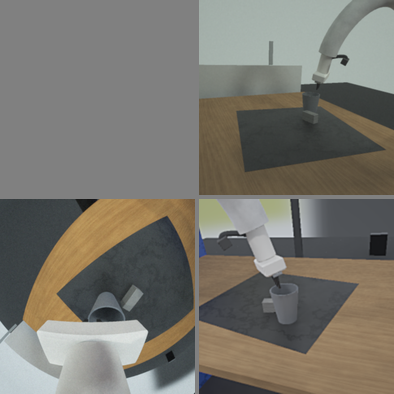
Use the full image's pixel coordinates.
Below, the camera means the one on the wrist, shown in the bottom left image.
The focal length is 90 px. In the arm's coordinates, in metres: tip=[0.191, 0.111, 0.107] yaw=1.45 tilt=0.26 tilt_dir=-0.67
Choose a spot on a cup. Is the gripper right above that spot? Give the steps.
Cup: at (106, 311)
Spot straight below the gripper: (95, 306)
Offset right in the picture ≈ 0.030 m
Offset up in the picture ≈ -0.048 m
Picture right, in the arm's axes = (cos(yaw), sin(yaw)) = (cos(1.45), sin(1.45)) = (0.121, 0.993)
Picture up, in the arm's axes = (-sin(yaw), cos(yaw)) = (-0.993, 0.121)
Move = offset right × picture right + offset up × picture up = 0.030 × (0.121, 0.993) + (-0.048) × (-0.993, 0.121) = (0.051, 0.024) m
Goal = tip + move = (0.191, 0.111) + (0.051, 0.024) = (0.242, 0.135) m
Distance to move = √(0.051² + 0.024²) = 0.056 m
Lined up (within 0.02 m)? 0.056 ≥ 0.02, so no
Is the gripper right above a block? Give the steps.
Block: at (131, 298)
Spot straight below the gripper: (95, 306)
Offset right in the picture ≈ 0.092 m
Offset up in the picture ≈ 0.009 m
Picture right, in the arm's axes = (cos(yaw), sin(yaw)) = (cos(1.45), sin(1.45)) = (0.121, 0.993)
Picture up, in the arm's axes = (-sin(yaw), cos(yaw)) = (-0.993, 0.121)
Move = offset right × picture right + offset up × picture up = 0.092 × (0.121, 0.993) + 0.009 × (-0.993, 0.121) = (0.002, 0.092) m
Goal = tip + move = (0.191, 0.111) + (0.002, 0.092) = (0.193, 0.203) m
Distance to move = √(0.002² + 0.092²) = 0.092 m
Lined up (within 0.02 m)? 0.092 ≥ 0.02, so no
